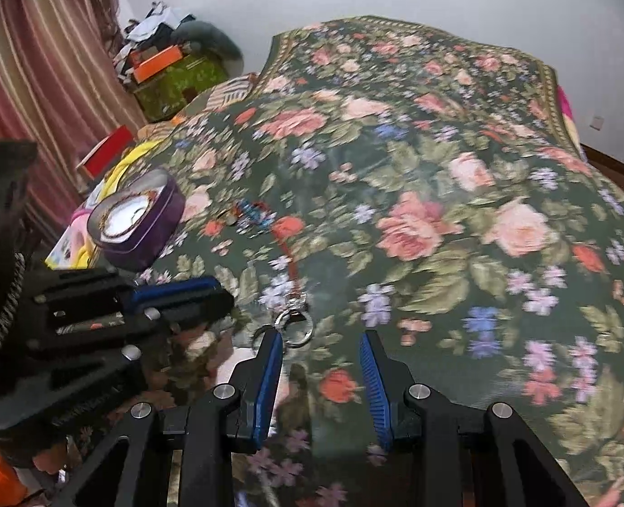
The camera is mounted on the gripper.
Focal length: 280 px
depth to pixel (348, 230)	0.193 m
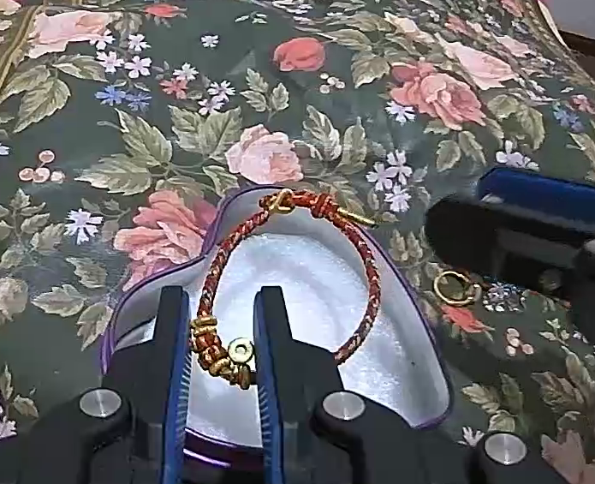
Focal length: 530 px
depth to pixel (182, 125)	0.235 m
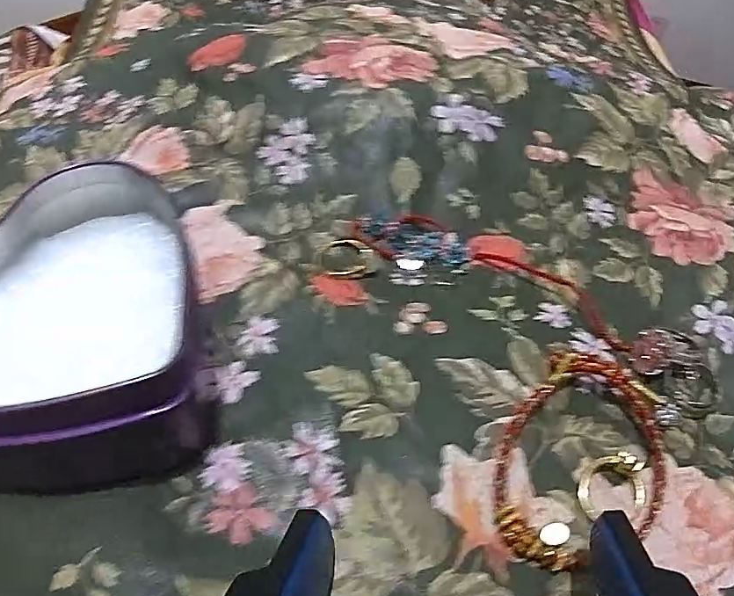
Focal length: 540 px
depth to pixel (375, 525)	0.123 m
